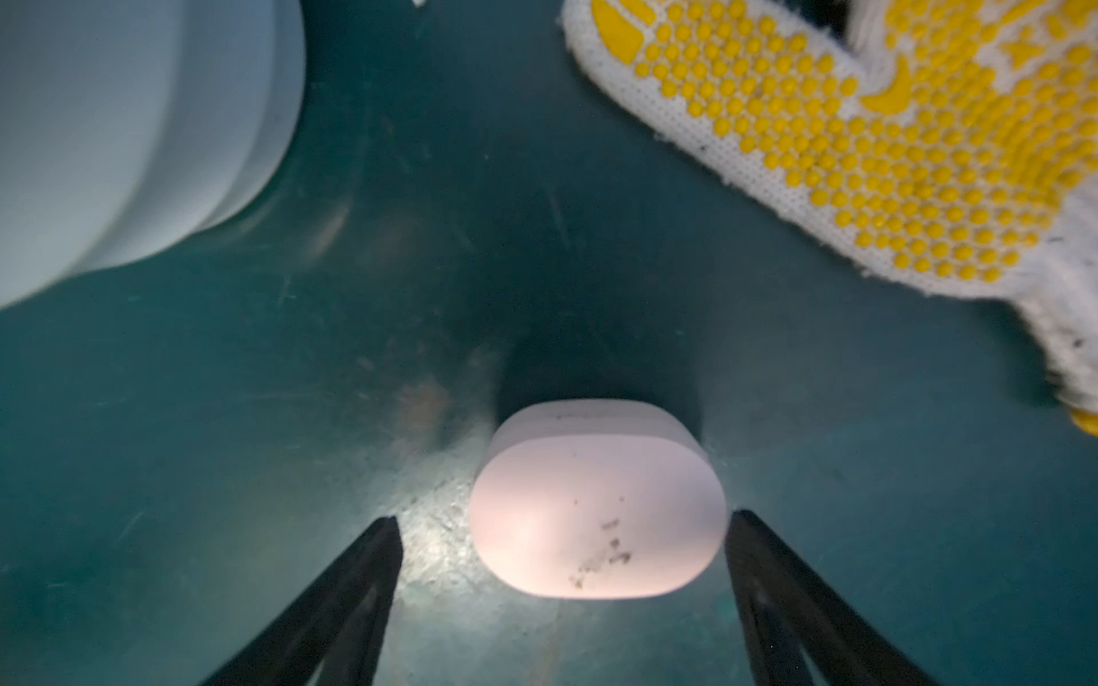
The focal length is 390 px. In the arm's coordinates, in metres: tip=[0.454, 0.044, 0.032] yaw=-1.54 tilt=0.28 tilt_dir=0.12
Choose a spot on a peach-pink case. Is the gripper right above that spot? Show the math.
Peach-pink case: pixel (593, 475)
Where the gripper would land: (548, 532)
Error right in the image ~ 0.011 m
Error up in the image ~ 0.018 m
Image right, in the arm's axes = (cos(yaw), sin(yaw)) = (cos(-1.54), sin(-1.54)) = (0.031, -1.000)
Image up, in the arm's axes = (-sin(yaw), cos(yaw)) = (1.000, 0.031)
Move = error right * image right + error up * image up = 0.011 * (0.031, -1.000) + 0.018 * (1.000, 0.031) = (0.018, -0.010) m
Target = tip + move = (0.454, 0.044) + (0.018, -0.010) = (0.472, 0.034) m
Length of the move = sqrt(0.018**2 + (-0.010)**2) = 0.021 m
Lined up (within 0.02 m)? 0.021 >= 0.02, so no
